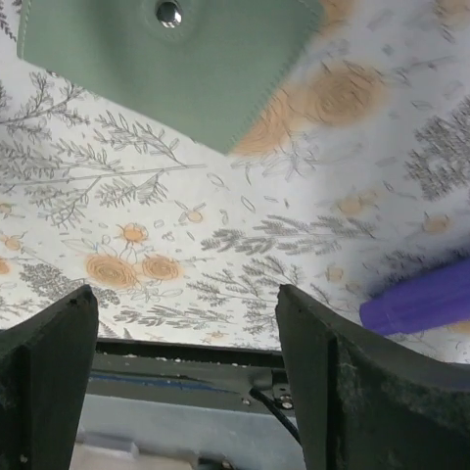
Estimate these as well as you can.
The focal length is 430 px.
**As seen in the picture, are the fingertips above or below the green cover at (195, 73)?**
below

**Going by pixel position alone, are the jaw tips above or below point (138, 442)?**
above

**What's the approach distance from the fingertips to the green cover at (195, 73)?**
9.6cm

